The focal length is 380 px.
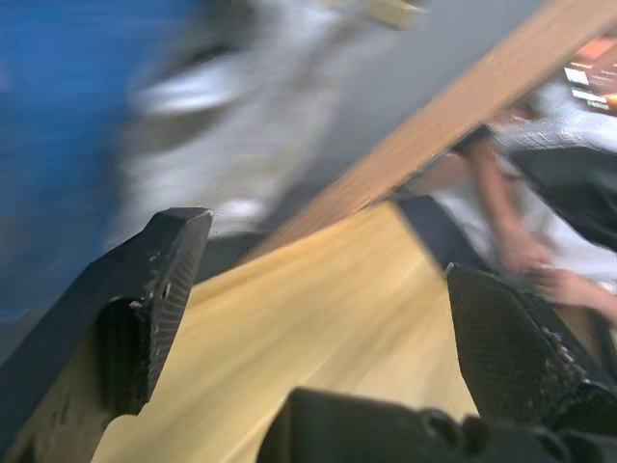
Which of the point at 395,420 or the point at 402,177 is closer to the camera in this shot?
the point at 395,420

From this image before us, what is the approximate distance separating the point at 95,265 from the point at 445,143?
0.395 meters

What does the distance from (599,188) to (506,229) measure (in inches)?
32.25

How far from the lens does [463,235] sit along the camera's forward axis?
0.838 metres

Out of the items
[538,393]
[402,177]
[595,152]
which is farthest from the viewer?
[402,177]

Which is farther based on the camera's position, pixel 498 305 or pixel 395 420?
pixel 498 305

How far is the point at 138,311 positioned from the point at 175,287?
0.014 meters

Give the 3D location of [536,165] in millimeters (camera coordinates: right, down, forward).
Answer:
(84, -24, 137)

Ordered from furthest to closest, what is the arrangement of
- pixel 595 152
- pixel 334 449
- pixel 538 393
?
pixel 595 152
pixel 538 393
pixel 334 449

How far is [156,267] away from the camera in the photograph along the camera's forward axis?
6.7cm

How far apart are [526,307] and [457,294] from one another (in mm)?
26

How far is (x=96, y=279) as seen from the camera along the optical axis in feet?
0.208

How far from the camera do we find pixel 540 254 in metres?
0.878

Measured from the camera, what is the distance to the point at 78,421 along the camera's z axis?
57 millimetres

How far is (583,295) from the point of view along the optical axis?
84.8 cm

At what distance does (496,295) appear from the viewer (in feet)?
0.274

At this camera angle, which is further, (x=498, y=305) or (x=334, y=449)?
(x=498, y=305)

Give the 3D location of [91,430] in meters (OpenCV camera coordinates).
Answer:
(-0.034, 0.032, 0.060)

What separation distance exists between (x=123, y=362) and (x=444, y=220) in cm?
83.0

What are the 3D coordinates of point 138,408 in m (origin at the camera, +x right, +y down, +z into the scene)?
(-0.031, 0.032, 0.069)

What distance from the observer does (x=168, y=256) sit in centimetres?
7.0

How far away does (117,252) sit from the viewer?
7.1cm

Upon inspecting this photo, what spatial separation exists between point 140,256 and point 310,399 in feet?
0.133
